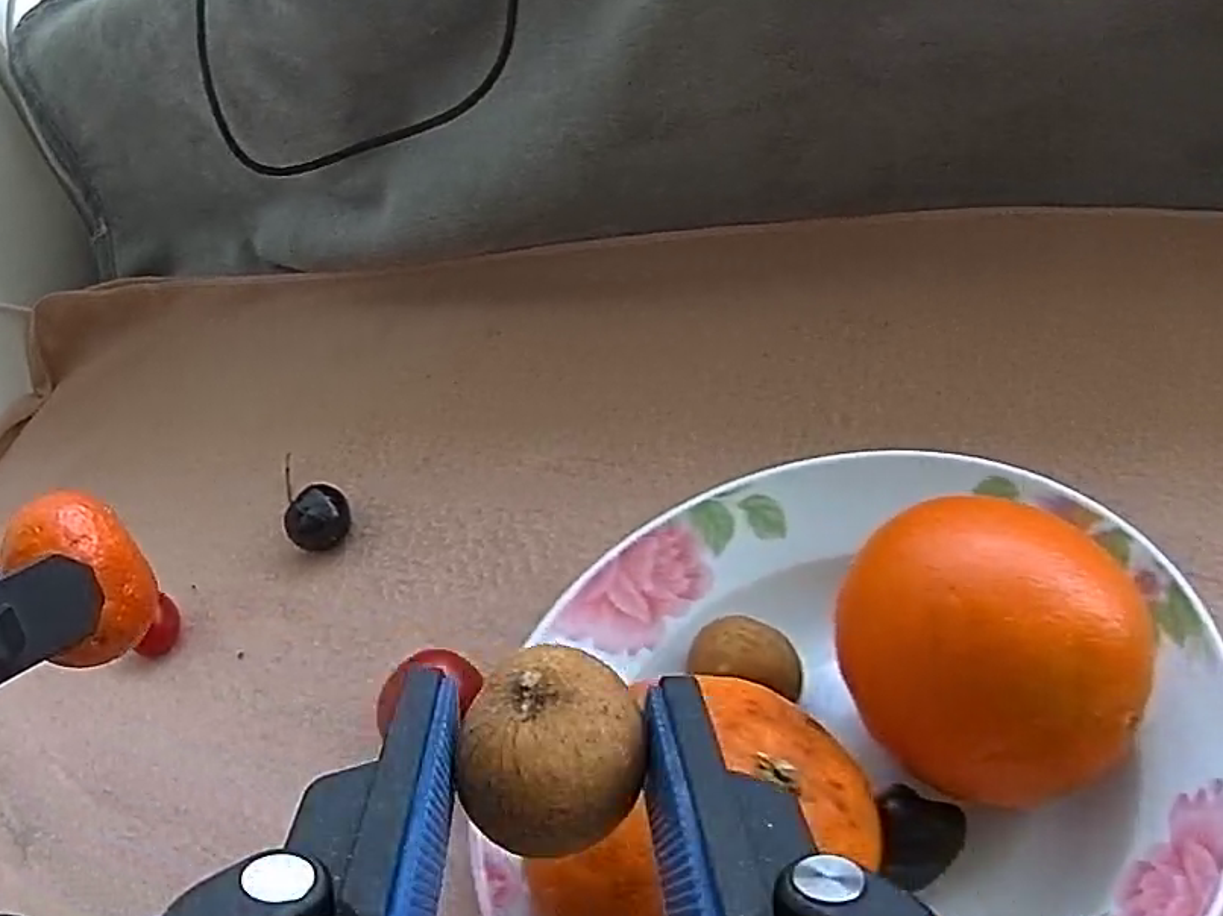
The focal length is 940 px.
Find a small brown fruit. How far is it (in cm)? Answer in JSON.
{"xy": [551, 756], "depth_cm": 10.6}
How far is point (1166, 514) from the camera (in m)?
0.228
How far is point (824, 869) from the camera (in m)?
0.079
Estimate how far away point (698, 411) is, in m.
0.324
